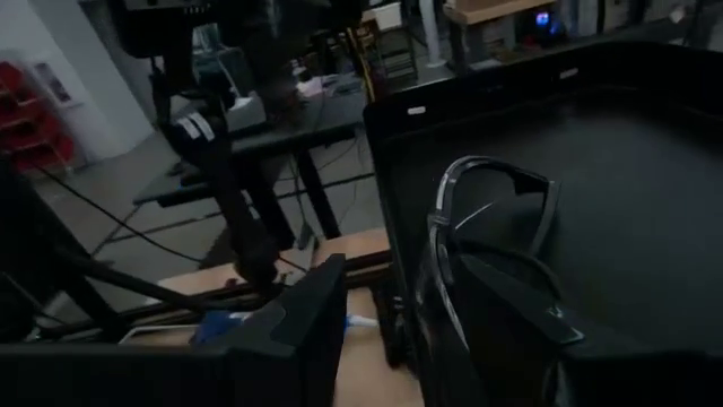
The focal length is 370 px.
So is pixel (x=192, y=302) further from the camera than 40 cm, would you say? Yes
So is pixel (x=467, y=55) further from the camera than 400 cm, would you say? No
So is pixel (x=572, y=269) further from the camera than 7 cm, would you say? Yes
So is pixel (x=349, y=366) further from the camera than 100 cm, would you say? No
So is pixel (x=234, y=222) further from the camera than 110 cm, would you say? No
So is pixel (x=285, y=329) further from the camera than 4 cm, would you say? Yes
